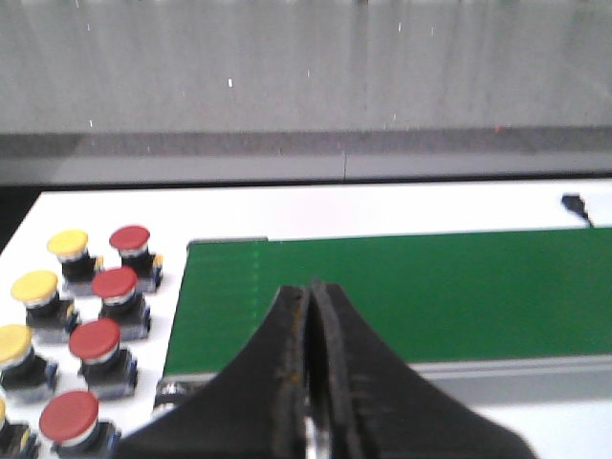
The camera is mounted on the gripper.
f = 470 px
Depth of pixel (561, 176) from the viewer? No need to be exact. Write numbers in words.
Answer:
sixty-six centimetres
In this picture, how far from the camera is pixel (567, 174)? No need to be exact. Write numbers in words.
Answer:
sixty-six centimetres
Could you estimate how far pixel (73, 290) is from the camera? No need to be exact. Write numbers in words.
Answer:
forty-eight centimetres
